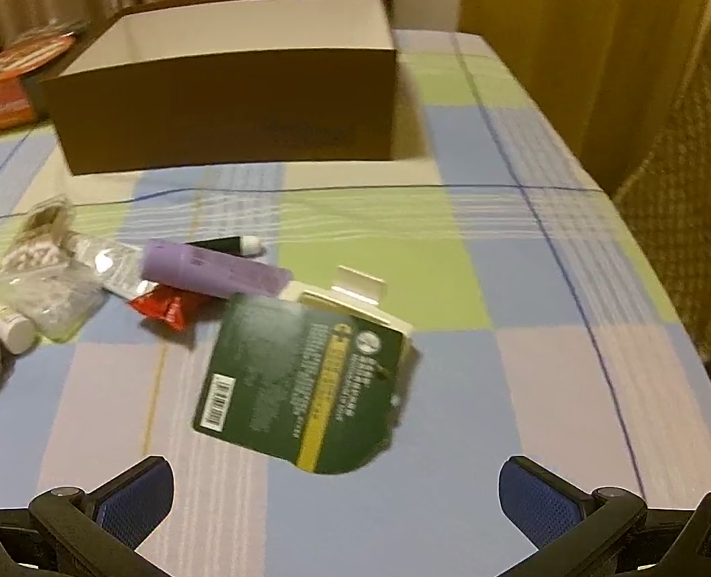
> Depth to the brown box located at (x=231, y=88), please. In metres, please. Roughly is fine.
0.42 metres.
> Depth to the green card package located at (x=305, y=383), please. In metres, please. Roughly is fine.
0.28 metres.
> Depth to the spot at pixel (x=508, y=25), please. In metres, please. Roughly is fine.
0.78 metres.
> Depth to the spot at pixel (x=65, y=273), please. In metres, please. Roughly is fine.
0.32 metres.
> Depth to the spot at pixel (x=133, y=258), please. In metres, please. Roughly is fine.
0.36 metres.
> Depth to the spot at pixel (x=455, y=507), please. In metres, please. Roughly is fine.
0.25 metres.
